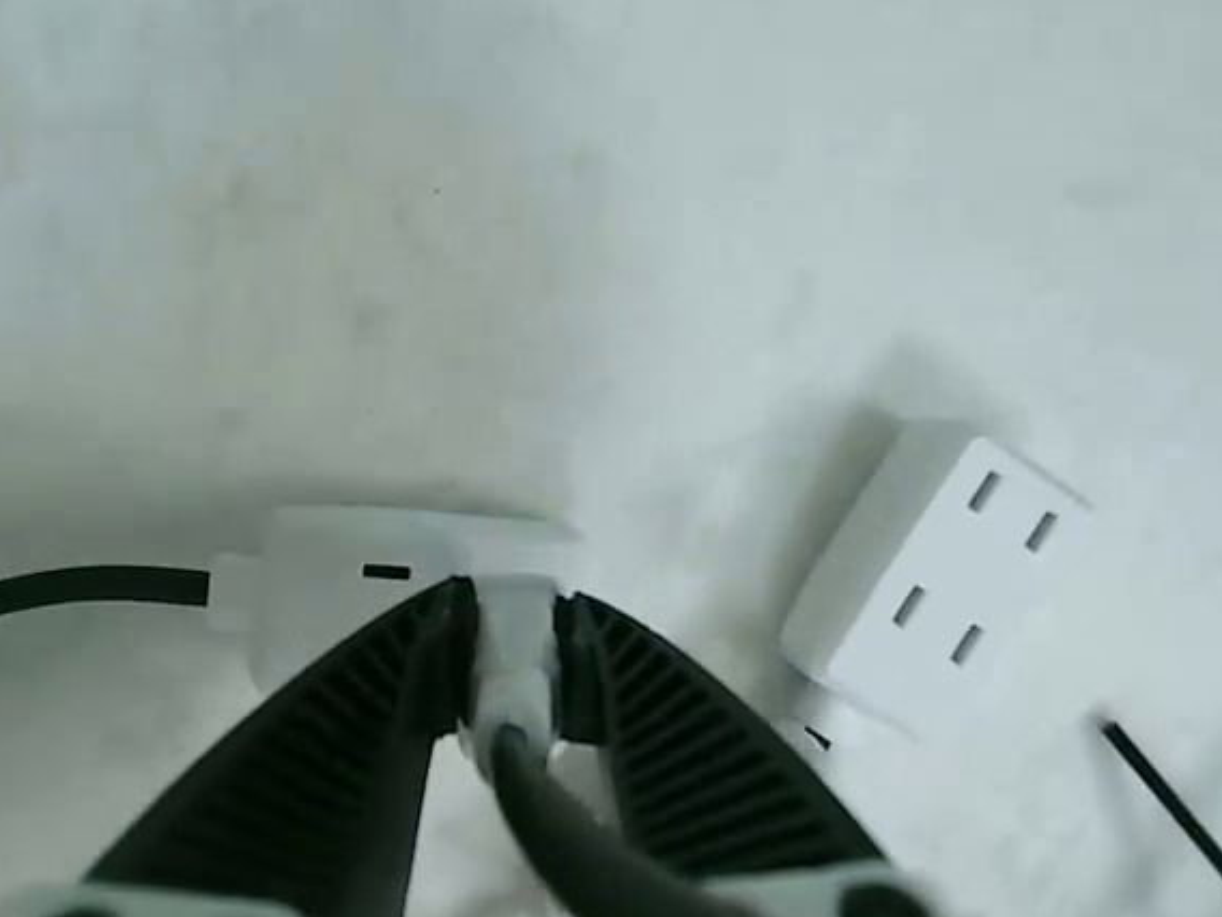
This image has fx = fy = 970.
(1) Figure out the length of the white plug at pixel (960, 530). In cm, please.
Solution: 4.7 cm
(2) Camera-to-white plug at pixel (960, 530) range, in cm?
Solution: 15.4 cm
